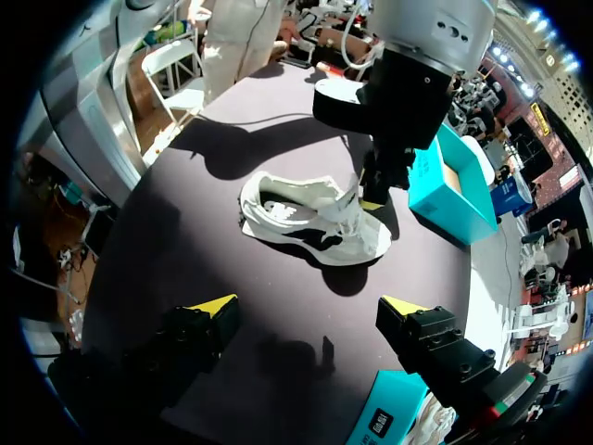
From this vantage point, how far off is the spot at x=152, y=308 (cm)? 24.4 cm
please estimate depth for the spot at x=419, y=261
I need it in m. 0.430 m
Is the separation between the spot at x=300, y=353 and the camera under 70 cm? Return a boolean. true
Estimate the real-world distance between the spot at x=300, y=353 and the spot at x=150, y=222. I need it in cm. 38.0 cm
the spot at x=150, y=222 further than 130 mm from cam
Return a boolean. true
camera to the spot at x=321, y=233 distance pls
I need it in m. 0.301 m
